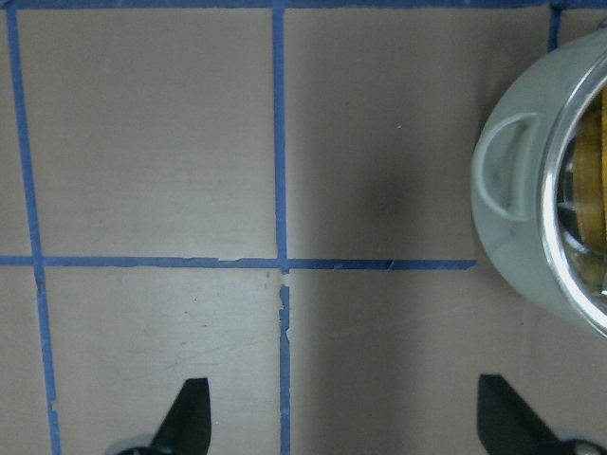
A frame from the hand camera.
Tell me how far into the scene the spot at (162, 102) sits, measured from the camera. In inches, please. 16.3 in
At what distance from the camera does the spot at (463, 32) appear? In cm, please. 40.0 cm
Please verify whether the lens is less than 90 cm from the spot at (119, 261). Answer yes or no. yes
